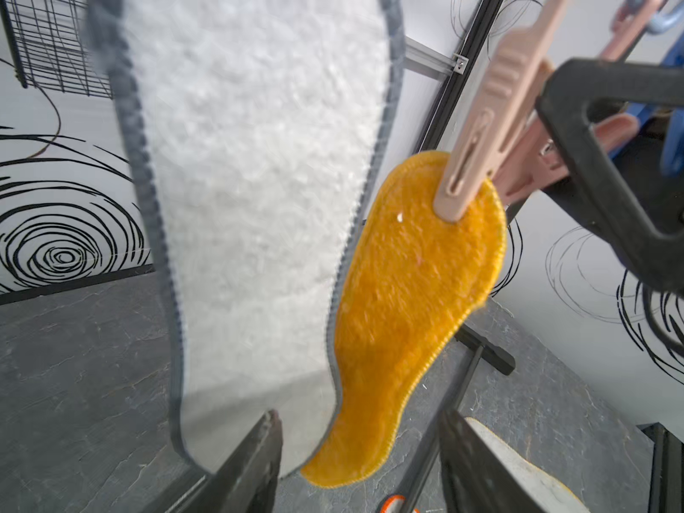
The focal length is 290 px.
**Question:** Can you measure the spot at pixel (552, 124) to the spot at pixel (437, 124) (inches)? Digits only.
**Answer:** 29.1

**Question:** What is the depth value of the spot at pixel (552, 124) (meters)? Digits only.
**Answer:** 0.092

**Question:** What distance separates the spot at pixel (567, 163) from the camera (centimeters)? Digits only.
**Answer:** 9.7

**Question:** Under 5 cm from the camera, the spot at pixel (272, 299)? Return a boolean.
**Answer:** false

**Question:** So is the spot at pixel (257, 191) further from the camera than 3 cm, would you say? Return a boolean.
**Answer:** true

